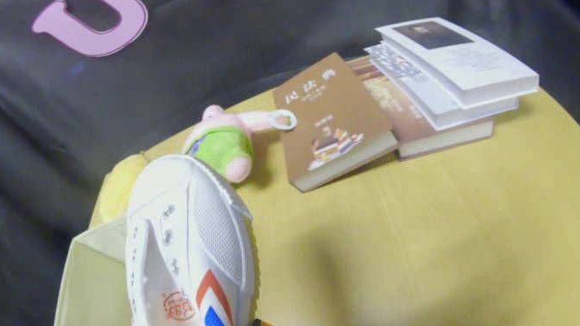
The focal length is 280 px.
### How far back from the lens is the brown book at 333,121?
The brown book at 333,121 sits about 43.5 cm away.

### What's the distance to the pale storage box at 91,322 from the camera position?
It's roughly 26.7 cm from the lens.

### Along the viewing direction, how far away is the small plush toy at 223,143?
Looks like 43.7 cm.

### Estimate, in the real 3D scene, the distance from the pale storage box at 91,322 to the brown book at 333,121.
About 50.1 cm apart.

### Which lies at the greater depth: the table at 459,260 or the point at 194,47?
It's the point at 194,47.

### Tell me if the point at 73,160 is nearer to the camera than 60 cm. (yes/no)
No.

